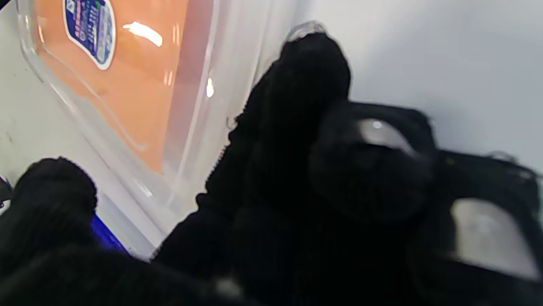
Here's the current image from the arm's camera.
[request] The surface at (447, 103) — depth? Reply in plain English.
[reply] The depth is 9.9 centimeters.
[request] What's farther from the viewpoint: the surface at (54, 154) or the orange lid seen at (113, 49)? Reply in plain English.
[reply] Looks like the surface at (54, 154).
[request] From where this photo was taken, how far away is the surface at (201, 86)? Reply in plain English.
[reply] Estimated at 15.4 centimeters.
